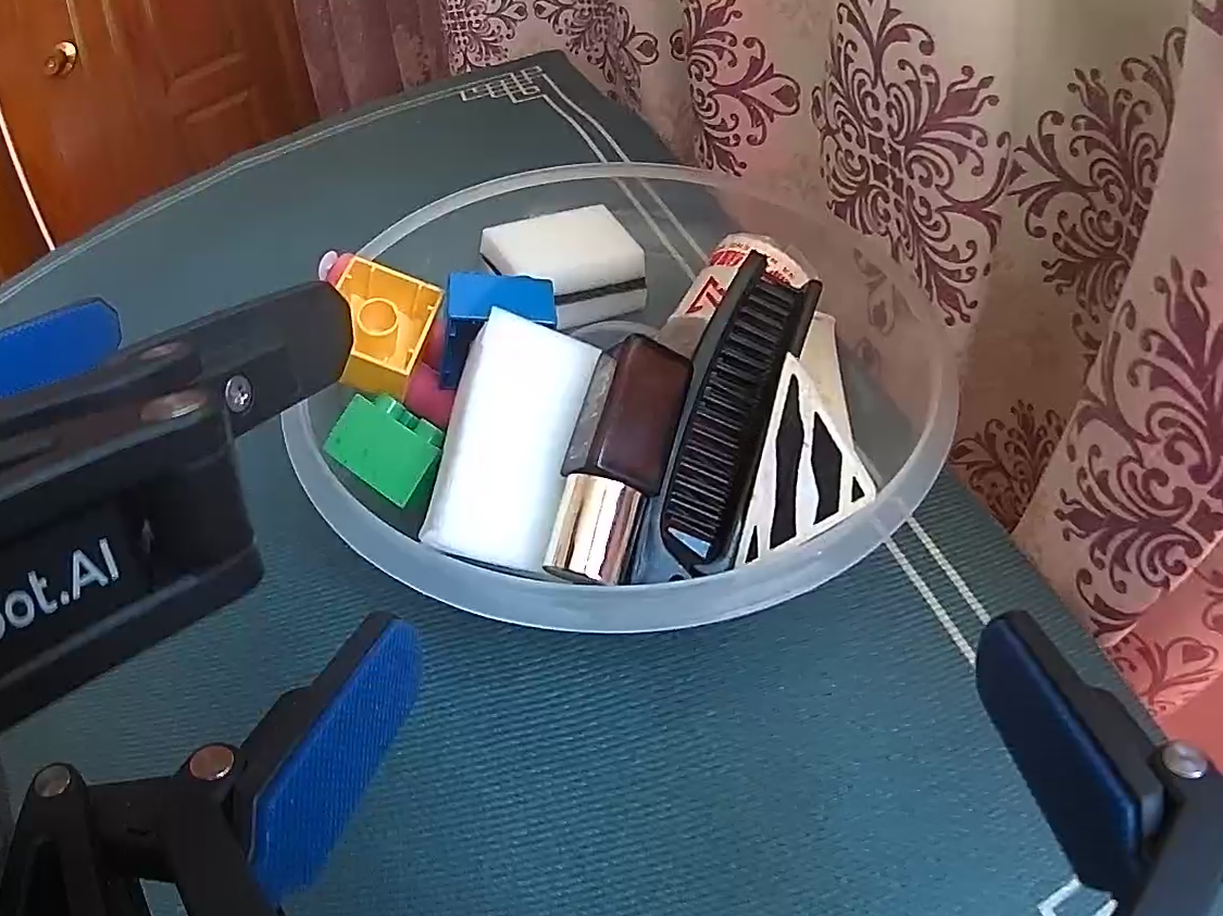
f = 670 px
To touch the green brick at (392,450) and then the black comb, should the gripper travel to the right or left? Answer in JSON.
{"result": "right"}
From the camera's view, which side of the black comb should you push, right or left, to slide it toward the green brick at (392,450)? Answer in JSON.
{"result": "right"}
